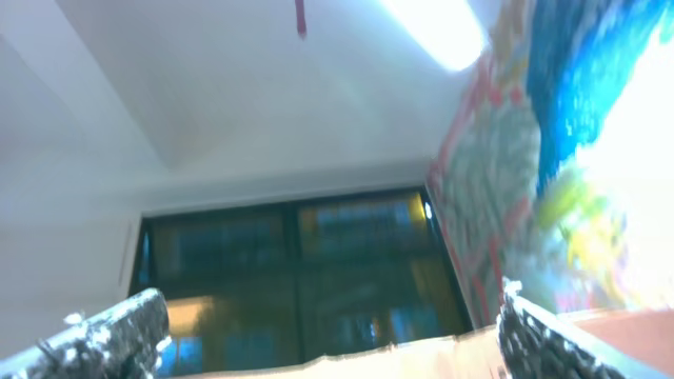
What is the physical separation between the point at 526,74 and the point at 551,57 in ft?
0.541

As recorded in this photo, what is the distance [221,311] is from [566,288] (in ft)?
7.143

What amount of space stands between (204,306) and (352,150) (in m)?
1.587

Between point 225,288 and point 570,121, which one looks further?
point 225,288

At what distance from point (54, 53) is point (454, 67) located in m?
1.975

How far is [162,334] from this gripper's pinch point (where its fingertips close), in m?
0.049

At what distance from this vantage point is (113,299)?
225.8 cm

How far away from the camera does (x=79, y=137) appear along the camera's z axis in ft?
6.550

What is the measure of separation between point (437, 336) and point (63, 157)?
107.91 inches

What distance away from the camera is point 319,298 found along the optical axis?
2.588m

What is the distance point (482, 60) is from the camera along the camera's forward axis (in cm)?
193.1

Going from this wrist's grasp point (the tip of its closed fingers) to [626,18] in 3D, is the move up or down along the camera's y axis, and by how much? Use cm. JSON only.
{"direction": "up", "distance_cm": 59.1}

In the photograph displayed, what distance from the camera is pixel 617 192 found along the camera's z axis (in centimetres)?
118.1

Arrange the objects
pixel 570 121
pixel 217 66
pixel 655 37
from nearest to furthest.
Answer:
pixel 655 37, pixel 570 121, pixel 217 66

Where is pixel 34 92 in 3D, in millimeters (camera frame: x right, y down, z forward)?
(-1529, -493, 1705)

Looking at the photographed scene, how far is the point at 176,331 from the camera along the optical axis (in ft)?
8.033

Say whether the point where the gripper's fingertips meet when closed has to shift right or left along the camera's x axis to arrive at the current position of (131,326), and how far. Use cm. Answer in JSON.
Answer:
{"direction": "left", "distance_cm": 4.7}

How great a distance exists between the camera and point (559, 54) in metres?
1.379

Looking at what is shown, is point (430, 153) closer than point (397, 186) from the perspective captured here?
Yes

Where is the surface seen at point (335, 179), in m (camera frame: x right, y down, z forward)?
(-0.024, -0.083, 2.707)

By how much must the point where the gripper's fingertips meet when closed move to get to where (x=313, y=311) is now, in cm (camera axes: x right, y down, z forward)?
(-18.5, 86.5, 244.6)

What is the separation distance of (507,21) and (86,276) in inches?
116.84

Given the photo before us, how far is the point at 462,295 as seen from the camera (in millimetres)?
2506

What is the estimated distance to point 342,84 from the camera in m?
1.933

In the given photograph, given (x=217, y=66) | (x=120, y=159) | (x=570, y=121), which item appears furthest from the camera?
(x=120, y=159)

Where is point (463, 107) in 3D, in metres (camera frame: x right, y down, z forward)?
(0.811, -0.531, 2.209)

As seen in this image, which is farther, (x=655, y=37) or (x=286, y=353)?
(x=286, y=353)
